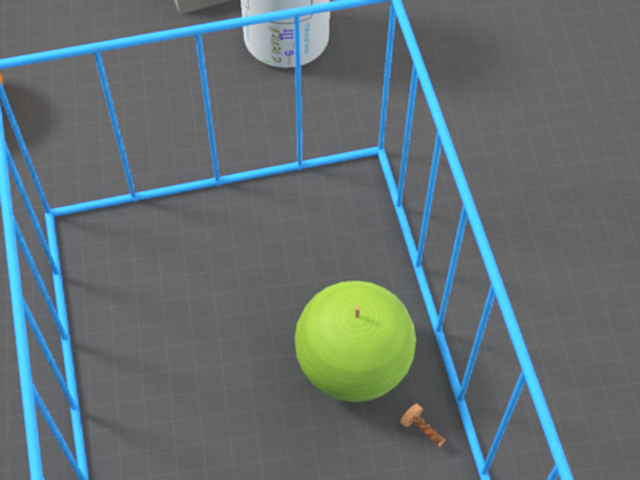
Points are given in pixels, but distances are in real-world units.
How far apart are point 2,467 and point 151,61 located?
30.4 centimetres

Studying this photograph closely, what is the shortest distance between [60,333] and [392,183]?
0.232 m

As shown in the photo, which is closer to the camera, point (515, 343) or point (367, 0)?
point (515, 343)

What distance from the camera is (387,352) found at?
61.6 cm

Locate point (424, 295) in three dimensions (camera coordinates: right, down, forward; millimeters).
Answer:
(65, 34, 692)

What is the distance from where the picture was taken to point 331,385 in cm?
62.4

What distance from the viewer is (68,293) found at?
2.285ft

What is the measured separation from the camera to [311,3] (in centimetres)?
73.3

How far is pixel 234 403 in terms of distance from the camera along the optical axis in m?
0.660

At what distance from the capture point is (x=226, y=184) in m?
0.738

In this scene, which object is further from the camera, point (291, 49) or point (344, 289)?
point (291, 49)

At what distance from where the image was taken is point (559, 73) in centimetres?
78.6

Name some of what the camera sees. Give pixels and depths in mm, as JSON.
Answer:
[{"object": "bolt", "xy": [421, 424], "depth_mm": 644}]

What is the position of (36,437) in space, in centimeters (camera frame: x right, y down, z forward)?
(-12.4, 8.6, 48.7)

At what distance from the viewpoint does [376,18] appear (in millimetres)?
811

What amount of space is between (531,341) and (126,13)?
0.376 metres

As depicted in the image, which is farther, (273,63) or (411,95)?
(273,63)

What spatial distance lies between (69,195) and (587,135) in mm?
350
